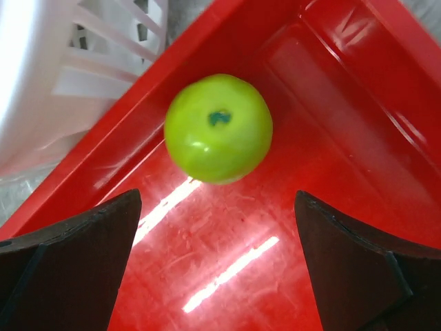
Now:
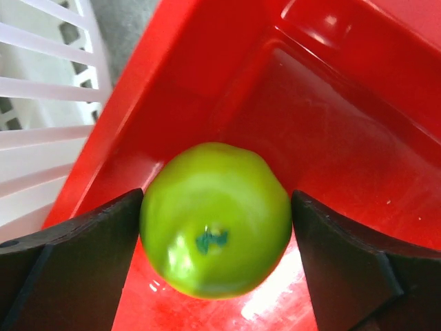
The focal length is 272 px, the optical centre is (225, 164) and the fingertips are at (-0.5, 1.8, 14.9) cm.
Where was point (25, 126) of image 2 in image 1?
[89, 47]
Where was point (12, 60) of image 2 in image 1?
out of view
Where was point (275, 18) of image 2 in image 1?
[300, 8]
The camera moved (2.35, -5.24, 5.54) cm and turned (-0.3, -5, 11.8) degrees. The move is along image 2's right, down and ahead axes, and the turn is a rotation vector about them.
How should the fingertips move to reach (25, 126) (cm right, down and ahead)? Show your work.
Same point in image 1: (89, 47)
Lens distortion: small
Without the rotation = (89, 47) rotated by (0.3, 5, -11.8) degrees = (97, 77)
Parallax in x = 97 − 25 = 72 px
Pixels from centre = 97 − 225 = -128 px
Depth = (focal length × move right − pixels from centre × move ahead) ÷ parallax = (272 × 2.35 − (-128) × 5.54) ÷ 72 = (639.2 − (-709.12)) ÷ 72 = 1348.32 ÷ 72 = 18.7 cm
Right of the camera ≈ -14.0 cm
Down from the camera ≈ -2.6 cm
From the fingertips = (right, down, depth) − fingertips = (-14.0, -2.6, 18.7) − (-0.5, 1.8, 14.9) = (-13.5, -4.4, 3.8) cm
Between the fingers? no
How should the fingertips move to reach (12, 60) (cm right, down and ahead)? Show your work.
Same point in image 1: out of view, so can't triangulate
Depth by eye ≈ 19.7 cm
Right of the camera ≈ -15.7 cm
Down from the camera ≈ -7.6 cm
From the fingertips = (right, down, depth) − fingertips = (-15.7, -7.6, 19.7) − (-0.5, 1.8, 14.9) = (-15.2, -9.4, 4.8) cm
Between the fingers? no
